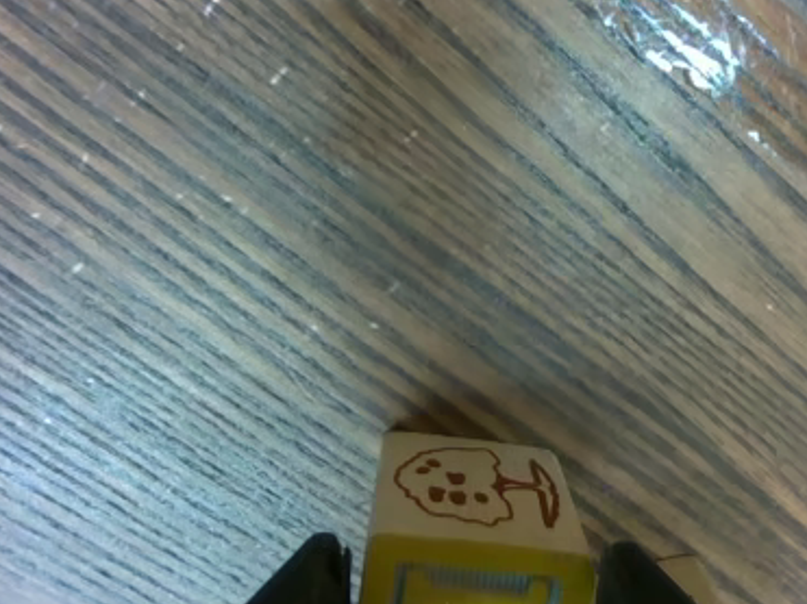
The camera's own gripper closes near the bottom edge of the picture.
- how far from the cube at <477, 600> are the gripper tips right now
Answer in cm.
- about 0.6 cm
